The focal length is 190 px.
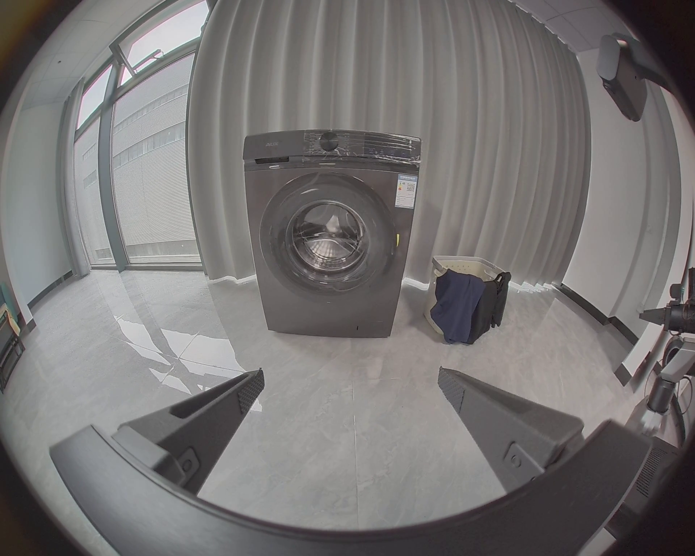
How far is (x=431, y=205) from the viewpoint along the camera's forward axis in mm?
1154

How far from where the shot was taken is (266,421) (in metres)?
0.50

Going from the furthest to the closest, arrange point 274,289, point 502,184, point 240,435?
point 502,184 > point 274,289 > point 240,435

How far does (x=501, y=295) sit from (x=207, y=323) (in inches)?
61.74

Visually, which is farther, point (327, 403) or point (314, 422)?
point (327, 403)

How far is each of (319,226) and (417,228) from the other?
2.833 feet

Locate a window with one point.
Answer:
(144, 158)

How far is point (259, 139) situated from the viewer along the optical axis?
19.68 inches

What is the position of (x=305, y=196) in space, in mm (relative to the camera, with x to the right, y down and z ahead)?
(-141, -276, 598)

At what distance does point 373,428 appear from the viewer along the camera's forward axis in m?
0.51

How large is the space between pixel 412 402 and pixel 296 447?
0.42m

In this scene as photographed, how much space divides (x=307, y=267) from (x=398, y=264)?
0.35 metres

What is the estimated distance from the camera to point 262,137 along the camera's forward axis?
499 millimetres

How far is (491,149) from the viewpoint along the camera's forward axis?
3.072ft

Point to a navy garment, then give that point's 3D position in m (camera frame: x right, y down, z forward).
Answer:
(457,304), at (0.476, 0.117, 0.742)

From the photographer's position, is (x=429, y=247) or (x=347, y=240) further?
(x=429, y=247)

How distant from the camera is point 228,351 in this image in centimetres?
74.9

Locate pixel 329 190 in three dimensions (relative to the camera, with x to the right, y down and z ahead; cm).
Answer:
(-5.8, -28.8, 58.9)

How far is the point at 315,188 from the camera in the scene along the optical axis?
58.7 cm

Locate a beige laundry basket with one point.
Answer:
(466,267)

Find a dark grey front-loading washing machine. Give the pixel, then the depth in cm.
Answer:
(329,232), 66.8 cm
